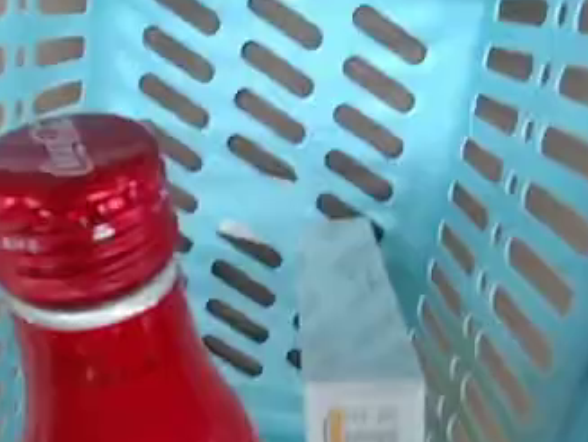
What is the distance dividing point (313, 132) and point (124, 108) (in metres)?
0.09

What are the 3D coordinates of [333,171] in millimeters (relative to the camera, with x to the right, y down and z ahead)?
(18, -23, 347)

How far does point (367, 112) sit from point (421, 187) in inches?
1.80

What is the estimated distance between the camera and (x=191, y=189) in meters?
0.35

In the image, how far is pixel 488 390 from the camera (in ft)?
0.84

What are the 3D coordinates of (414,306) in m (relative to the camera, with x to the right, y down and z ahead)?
(0.059, 0.043, 0.354)

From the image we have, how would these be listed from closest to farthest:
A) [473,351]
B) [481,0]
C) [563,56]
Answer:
[563,56], [473,351], [481,0]

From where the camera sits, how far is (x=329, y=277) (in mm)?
271

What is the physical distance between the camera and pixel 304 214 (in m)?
0.35

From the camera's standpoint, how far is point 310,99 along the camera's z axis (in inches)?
13.26

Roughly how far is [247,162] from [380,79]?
73 millimetres

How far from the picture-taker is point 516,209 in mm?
255

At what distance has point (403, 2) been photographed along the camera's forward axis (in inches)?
12.71

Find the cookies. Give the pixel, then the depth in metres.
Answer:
(364,408), 0.206 metres

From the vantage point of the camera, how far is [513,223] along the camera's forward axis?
0.26m

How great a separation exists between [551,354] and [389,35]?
0.17 m

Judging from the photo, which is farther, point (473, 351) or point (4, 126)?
point (473, 351)
